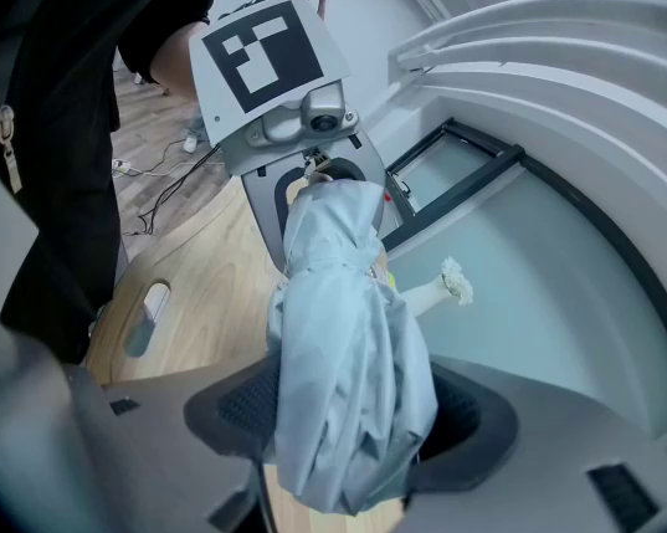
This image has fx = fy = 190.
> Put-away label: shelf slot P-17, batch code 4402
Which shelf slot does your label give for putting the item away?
Slot P-17
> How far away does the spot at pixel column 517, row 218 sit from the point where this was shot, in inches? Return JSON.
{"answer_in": 28.7}
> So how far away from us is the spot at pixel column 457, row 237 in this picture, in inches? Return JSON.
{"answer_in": 39.7}
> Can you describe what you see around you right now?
A bundle of pale blue-grey fabric, which looks like a folded umbrella, is between your gripper's jaws. There is a light wooden surface with an oval cut-out to the left, a pale panel with a dark frame to the right, and a black-and-white square marker near the top. Someone in dark clothing is partly visible on the left.
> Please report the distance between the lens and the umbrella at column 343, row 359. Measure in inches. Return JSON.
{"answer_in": 3.4}
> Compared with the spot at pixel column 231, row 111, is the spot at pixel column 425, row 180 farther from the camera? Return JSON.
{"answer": true}
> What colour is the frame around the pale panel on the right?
The frame is black.
